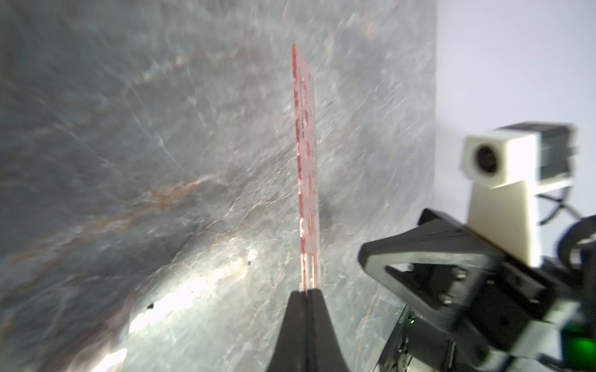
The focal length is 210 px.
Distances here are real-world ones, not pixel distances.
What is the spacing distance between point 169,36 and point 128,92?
31 mm

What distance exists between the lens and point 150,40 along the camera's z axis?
91mm

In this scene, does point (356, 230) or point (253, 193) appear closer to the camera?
point (253, 193)

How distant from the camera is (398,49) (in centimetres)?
28.1

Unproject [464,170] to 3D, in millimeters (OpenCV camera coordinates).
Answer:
(113, -8, 142)

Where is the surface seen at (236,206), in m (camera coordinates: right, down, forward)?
(-0.038, 0.013, 0.125)

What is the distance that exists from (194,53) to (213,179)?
60 millimetres

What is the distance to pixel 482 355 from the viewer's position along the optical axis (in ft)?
0.382

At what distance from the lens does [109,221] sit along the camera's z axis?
85 millimetres

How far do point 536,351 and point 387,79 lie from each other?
25.8 centimetres

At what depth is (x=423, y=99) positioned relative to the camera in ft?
1.232

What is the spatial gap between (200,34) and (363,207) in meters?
0.205

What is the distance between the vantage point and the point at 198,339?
0.114 m

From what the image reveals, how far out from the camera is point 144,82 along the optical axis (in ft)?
0.296

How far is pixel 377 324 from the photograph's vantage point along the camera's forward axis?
0.961 feet

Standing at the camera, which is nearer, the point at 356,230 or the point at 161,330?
the point at 161,330

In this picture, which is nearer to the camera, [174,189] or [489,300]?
[174,189]
